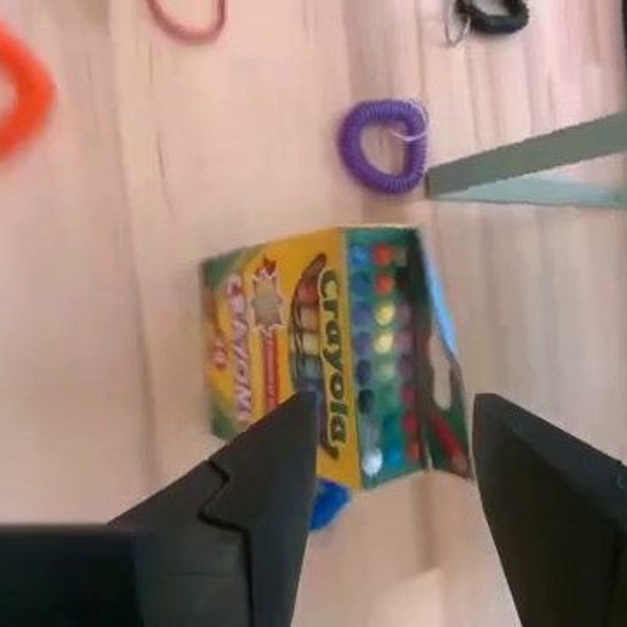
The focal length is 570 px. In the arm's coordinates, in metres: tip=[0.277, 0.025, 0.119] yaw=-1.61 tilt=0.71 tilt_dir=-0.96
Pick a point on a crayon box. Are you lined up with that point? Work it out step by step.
Crayon box: pixel (328, 324)
Going straight down, the gripper lands at: (180, 378)
Gap right in the picture ≈ 0.013 m
Gap up in the picture ≈ 0.019 m
Picture right, in the arm's axes = (cos(yaw), sin(yaw)) = (cos(-1.61), sin(-1.61)) = (-0.039, -0.999)
Picture up, in the arm's axes = (-sin(yaw), cos(yaw)) = (0.999, -0.039)
Move = gap right × picture right + gap up × picture up = 0.013 × (-0.039, -0.999) + 0.019 × (0.999, -0.039) = (0.018, -0.014) m
New position = tip + move = (0.277, 0.025) + (0.018, -0.014) = (0.295, 0.011) m
Distance to move = √(0.018² + (-0.014)²) = 0.023 m
Lined up (within 0.02 m)? 0.023 ≥ 0.02, so no
